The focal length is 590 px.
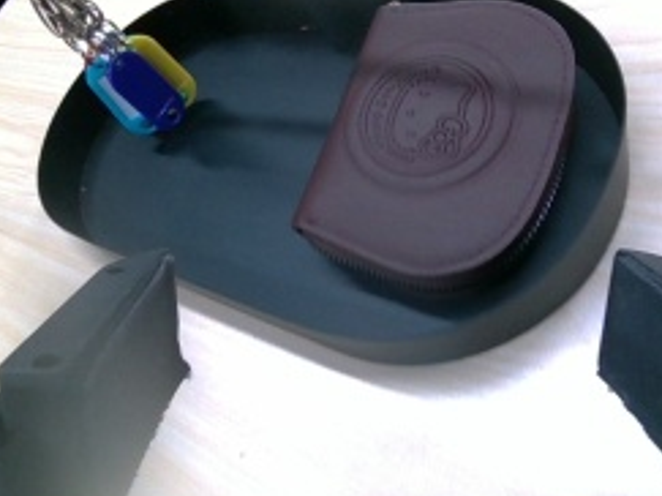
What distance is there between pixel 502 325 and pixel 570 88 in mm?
80

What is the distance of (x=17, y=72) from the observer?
0.450 meters

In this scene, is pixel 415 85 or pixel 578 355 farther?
pixel 415 85

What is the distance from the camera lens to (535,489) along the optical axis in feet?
0.564

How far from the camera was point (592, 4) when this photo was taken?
24.1 centimetres

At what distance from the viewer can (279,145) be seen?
0.282 metres

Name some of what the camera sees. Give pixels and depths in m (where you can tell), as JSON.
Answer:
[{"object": "dark brown zip pouch", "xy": [442, 137], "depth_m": 0.204}, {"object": "oval black tray", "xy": [415, 336]}]

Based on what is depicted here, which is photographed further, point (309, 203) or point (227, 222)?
point (227, 222)

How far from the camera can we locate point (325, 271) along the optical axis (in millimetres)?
237

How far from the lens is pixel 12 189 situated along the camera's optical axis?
377 millimetres

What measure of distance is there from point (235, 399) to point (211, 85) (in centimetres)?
18.0

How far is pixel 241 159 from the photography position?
290mm

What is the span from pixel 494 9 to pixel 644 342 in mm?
159

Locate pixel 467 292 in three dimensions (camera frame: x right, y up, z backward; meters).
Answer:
(0.047, -0.016, -0.205)

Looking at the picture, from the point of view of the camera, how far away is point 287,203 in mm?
264

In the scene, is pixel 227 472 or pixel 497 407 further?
pixel 227 472

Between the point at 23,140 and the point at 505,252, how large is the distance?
1.134 feet

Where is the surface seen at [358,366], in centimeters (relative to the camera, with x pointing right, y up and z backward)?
(1.0, -4.3, -21.5)
